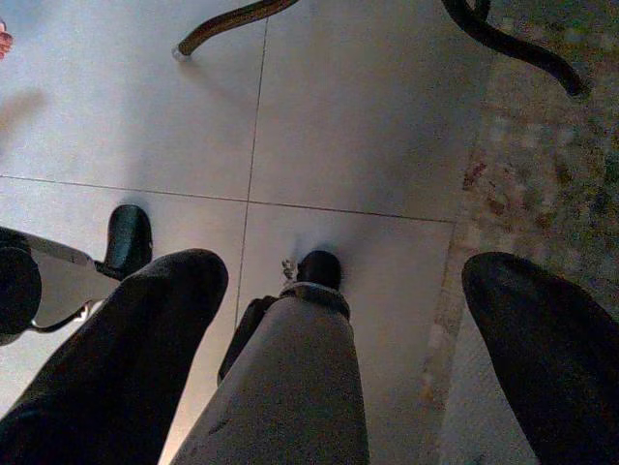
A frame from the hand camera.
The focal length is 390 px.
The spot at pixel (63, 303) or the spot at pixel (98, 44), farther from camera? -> the spot at pixel (98, 44)
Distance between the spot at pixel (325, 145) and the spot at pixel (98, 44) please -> 40.5 cm
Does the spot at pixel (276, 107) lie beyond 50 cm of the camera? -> yes
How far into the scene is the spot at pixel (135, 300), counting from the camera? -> 7.1 cm
